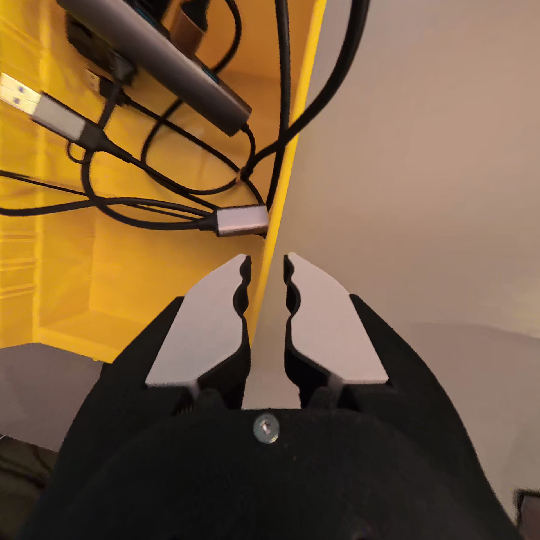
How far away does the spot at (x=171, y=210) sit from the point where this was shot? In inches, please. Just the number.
8.9
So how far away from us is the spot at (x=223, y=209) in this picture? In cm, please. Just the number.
13.6
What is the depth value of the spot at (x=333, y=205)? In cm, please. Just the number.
21.1
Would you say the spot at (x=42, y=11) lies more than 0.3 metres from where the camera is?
nope
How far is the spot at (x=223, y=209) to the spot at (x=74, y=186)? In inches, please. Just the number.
6.9
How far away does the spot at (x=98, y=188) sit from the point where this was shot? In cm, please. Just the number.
23.0
